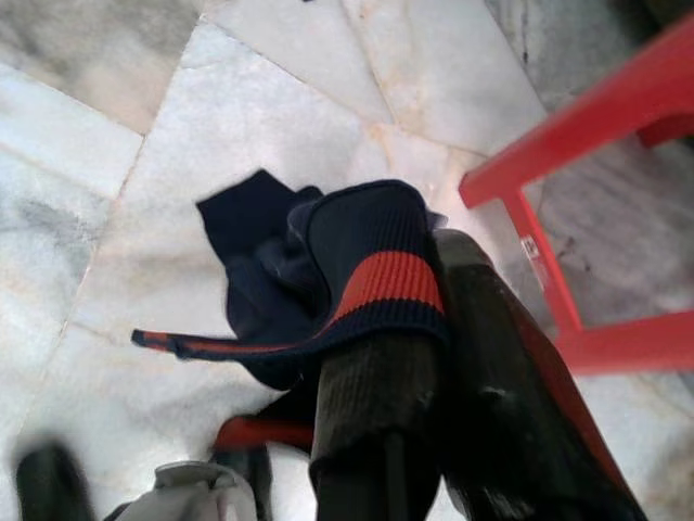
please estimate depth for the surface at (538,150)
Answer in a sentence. The surface at (538,150) is at a depth of 52.9 cm.
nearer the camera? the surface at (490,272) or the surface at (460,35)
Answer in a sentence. Comparing the surface at (490,272) and the surface at (460,35), the smaller distance from the camera belongs to the surface at (490,272).
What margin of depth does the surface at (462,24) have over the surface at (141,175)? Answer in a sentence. The depth of the surface at (462,24) minus the depth of the surface at (141,175) comes out to 10.6 cm.
